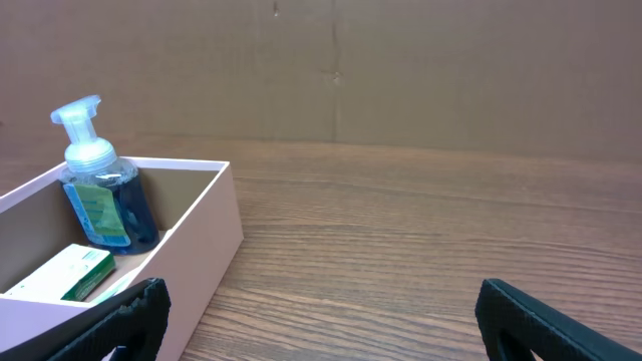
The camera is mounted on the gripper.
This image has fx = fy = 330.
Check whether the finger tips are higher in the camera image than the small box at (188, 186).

No.

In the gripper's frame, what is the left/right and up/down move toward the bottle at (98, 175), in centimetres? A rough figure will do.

You'd move 22 cm to the left and 6 cm down.

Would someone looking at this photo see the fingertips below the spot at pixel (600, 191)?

Yes.

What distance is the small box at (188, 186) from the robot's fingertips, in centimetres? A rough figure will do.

About 31 cm straight-line.

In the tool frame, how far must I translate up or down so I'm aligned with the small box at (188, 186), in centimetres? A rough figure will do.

It's 9 cm down.

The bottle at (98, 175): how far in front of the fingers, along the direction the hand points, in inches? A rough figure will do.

9 in ahead.

